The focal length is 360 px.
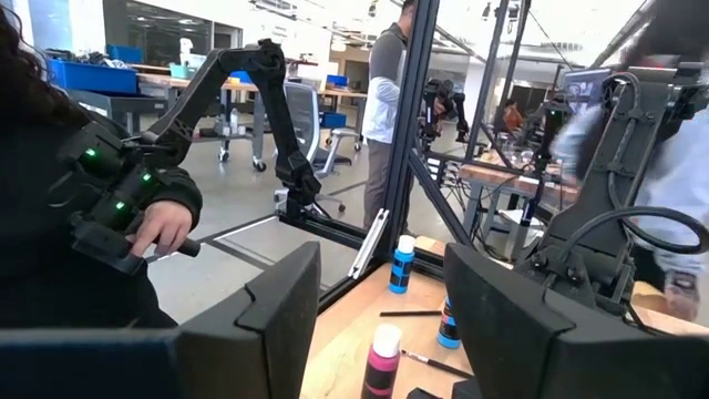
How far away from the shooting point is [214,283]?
2.06 m

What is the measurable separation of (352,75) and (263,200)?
8.969ft

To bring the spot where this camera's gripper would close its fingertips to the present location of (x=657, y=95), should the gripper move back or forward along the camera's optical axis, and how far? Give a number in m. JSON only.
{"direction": "forward", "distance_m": 0.226}

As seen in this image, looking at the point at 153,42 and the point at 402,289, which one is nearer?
the point at 402,289

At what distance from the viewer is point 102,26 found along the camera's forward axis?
3.98 m

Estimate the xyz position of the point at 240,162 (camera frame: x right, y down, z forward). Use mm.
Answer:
(-1476, -453, 4759)

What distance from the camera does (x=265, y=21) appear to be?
5.02 metres

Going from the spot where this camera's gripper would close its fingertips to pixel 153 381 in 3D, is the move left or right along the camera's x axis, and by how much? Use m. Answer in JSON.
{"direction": "left", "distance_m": 0.030}

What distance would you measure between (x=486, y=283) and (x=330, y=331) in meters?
0.47

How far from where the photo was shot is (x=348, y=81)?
5.24 metres

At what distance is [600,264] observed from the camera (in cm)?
29.6

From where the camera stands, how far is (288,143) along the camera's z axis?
0.80 meters

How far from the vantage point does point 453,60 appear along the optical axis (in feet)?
13.40

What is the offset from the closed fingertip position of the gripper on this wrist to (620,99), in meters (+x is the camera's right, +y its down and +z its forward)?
(0.253, -0.114, 0.240)

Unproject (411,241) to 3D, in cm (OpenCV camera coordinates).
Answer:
(10.1, 7.6, 61.6)

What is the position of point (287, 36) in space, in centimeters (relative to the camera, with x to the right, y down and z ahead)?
(-93.2, -230.0, 513.8)

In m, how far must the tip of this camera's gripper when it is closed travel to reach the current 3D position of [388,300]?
0.53

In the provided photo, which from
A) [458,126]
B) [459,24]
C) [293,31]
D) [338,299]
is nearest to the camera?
[338,299]

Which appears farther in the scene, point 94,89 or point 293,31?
point 293,31

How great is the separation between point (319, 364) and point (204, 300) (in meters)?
1.65

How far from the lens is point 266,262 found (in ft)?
7.72

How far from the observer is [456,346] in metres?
0.51

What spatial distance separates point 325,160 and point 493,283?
3.23 m

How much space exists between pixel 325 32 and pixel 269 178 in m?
2.42

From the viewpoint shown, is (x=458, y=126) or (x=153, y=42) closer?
(x=458, y=126)

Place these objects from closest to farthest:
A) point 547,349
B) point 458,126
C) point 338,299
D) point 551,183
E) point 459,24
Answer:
1. point 547,349
2. point 338,299
3. point 551,183
4. point 458,126
5. point 459,24

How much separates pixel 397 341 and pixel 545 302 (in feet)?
1.08
